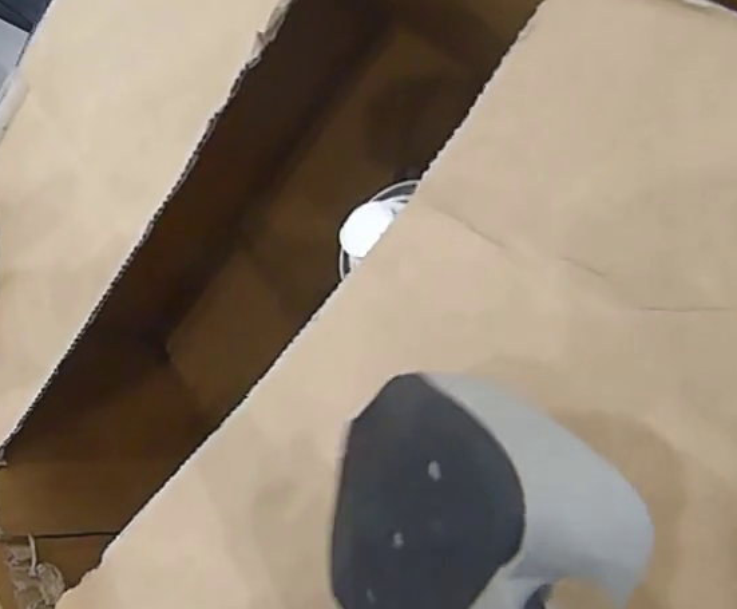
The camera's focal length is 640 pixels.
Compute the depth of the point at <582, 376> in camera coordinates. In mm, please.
116

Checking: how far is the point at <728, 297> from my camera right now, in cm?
10.8

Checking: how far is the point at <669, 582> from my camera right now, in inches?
4.2

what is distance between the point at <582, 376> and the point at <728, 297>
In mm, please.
22

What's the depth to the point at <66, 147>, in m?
0.212

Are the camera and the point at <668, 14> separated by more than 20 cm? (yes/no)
no

